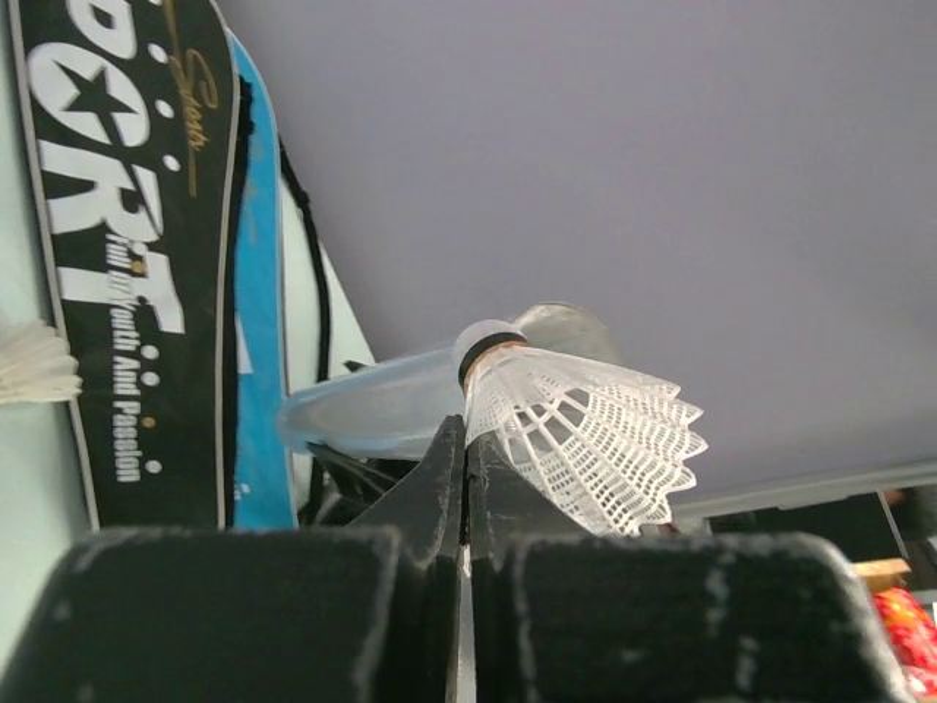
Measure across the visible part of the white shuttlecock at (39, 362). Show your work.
Actual span ~ 6.0 cm
Edges: (38, 319), (40, 401)
Span in the image = sqrt((40 - 38)**2 + (401 - 319)**2) = 82 px
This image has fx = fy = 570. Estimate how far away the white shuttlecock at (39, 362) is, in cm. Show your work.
Depth = focal length * actual span / span in the image = 570 * 6.0 / 82 = 41.7 cm
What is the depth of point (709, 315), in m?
0.82
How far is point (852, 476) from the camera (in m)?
0.86
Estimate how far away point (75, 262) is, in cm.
48.2
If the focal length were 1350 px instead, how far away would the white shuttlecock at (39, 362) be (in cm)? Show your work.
Depth = focal length * actual span / span in the image = 1350 * 6.0 / 82 = 98.8 cm
